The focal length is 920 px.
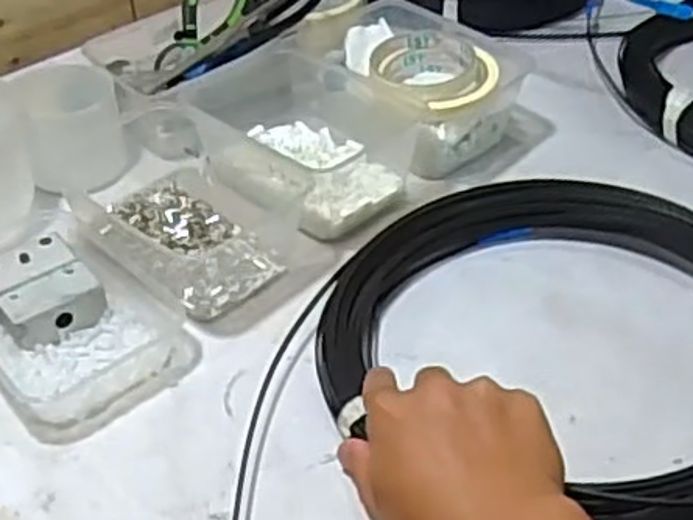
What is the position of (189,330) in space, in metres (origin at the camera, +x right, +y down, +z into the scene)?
(-0.105, 0.047, 0.607)

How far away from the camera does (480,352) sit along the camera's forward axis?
1.915 ft

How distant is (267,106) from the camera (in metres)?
0.781

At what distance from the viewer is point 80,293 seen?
0.598 m

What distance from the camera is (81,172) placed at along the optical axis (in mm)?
720

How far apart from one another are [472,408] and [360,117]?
376 millimetres

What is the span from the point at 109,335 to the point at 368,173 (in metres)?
0.236

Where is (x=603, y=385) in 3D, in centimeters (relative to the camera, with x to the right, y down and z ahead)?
(15.5, 7.6, 56.1)

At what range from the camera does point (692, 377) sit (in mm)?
557

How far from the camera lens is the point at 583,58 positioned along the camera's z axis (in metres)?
0.855

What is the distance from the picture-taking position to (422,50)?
2.480 ft

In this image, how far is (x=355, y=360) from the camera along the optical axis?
0.554 m

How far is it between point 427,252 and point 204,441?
214mm

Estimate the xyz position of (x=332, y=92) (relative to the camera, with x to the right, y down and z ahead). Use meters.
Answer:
(-0.013, -0.138, 0.770)

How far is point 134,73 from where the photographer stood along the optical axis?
0.803 m

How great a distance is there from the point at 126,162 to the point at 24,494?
1.079 ft
